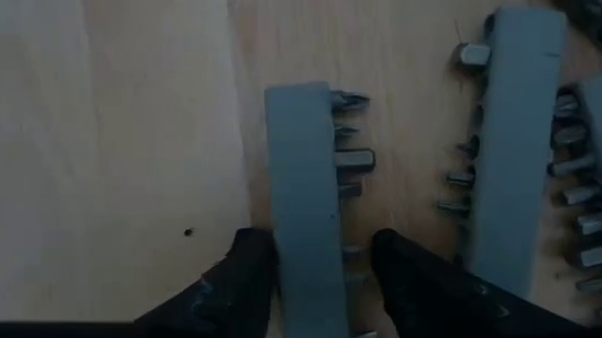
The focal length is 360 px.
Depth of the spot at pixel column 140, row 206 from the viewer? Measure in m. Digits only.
0.089

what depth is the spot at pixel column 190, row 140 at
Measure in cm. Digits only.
8.9

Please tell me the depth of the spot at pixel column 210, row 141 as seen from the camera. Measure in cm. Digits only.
8.9

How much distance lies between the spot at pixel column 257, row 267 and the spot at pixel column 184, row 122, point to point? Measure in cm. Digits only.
4.0

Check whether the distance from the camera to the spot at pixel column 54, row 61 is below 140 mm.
yes

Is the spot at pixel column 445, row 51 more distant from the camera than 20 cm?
no

